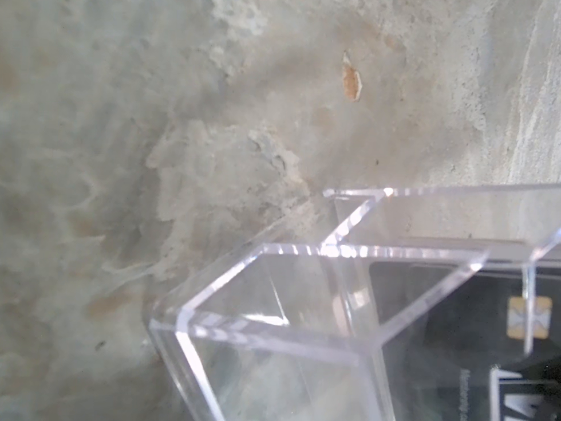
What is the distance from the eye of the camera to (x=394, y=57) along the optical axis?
4.85 inches

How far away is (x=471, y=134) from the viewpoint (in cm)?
16.5

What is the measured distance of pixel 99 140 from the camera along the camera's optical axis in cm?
7.2

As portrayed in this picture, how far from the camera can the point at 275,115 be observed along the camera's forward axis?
96 millimetres

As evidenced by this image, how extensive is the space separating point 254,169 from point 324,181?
0.081 ft

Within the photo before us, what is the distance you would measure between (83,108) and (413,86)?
104 mm

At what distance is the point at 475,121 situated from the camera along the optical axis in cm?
16.5

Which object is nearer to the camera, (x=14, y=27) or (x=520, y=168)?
(x=14, y=27)

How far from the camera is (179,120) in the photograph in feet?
0.267

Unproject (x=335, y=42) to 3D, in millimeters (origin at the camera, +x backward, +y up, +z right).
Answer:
(-106, 42, 15)

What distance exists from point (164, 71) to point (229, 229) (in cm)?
3.5

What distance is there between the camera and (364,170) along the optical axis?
0.398 feet

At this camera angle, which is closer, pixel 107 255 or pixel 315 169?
pixel 107 255

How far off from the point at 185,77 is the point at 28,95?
0.028 metres

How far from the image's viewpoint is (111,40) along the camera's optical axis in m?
0.072

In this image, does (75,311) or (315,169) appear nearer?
(75,311)

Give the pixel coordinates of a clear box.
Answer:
(276, 381)

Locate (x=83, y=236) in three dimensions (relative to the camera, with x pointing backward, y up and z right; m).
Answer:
(-0.072, -0.005, -0.036)
